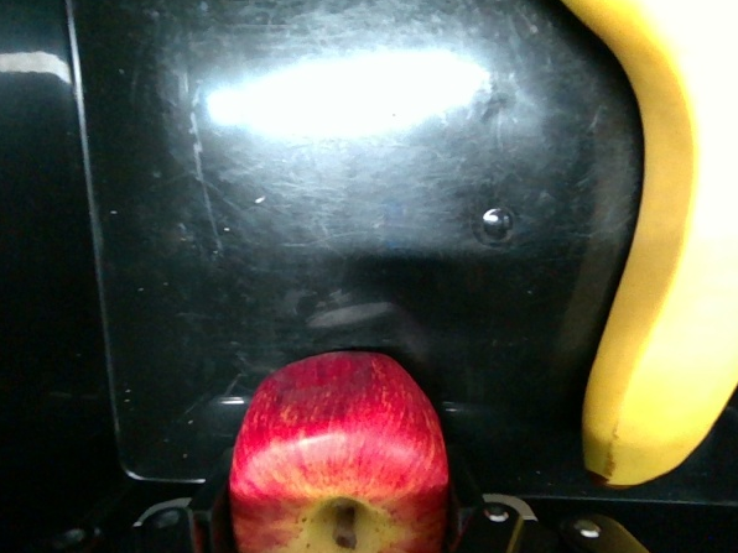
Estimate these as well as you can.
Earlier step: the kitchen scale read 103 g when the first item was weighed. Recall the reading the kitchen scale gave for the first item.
103 g
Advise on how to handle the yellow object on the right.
Grip it gently around the middle so that it isn't squashed or bruised.
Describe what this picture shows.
A red apple sits at the bottom edge between the gripper's fingers, with a yellow banana to the right, over a scratched, shiny black tray-like surface.
What's the range from the camera to the spot at (4, 107)? A rough figure will do. Don't use digits.
one hundred fifty-three millimetres
For the apple at (339, 462) and the box at (347, 233), which is farther from the camera?
the box
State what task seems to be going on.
The gripper seems to be picking up or placing a piece of fruit in a black tray.
